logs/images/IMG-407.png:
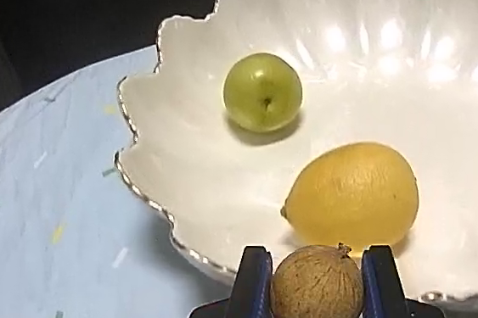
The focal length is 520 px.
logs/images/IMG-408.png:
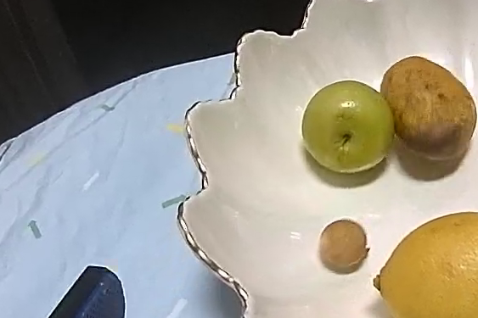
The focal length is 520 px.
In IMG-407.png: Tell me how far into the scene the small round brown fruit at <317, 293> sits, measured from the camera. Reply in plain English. Roughly 0.107m.
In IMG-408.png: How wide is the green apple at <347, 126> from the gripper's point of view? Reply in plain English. That'd be about 0.048m.
